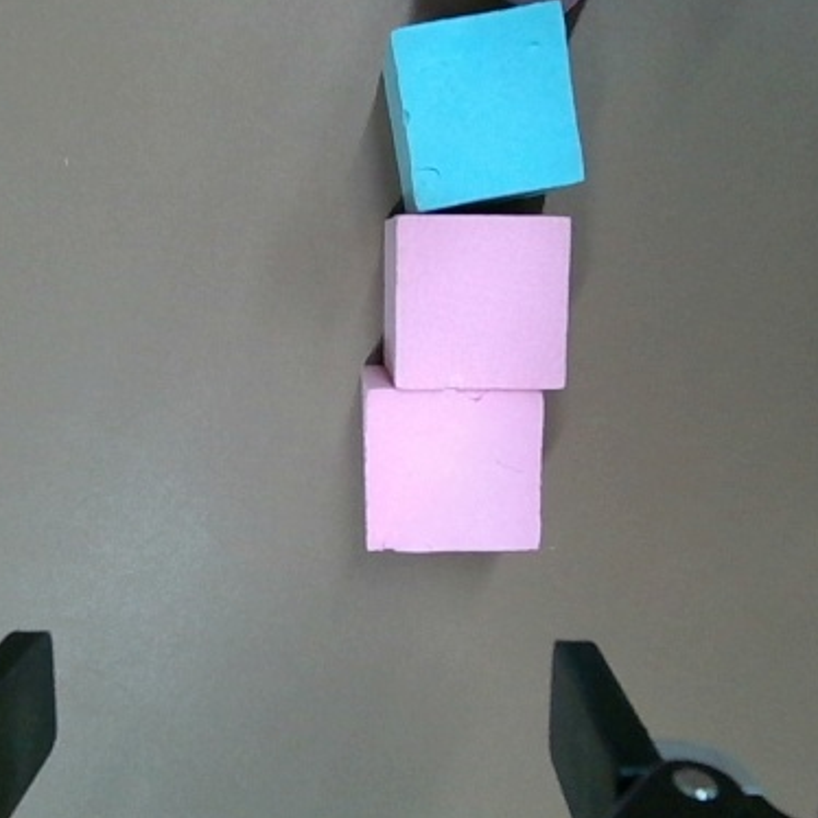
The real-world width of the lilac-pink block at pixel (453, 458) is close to 6.3 centimeters.
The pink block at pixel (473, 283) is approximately 6.3 centimeters in width.
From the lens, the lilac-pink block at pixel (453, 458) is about 30.4 centimeters away.
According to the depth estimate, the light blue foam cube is 28.7 centimeters from the camera.
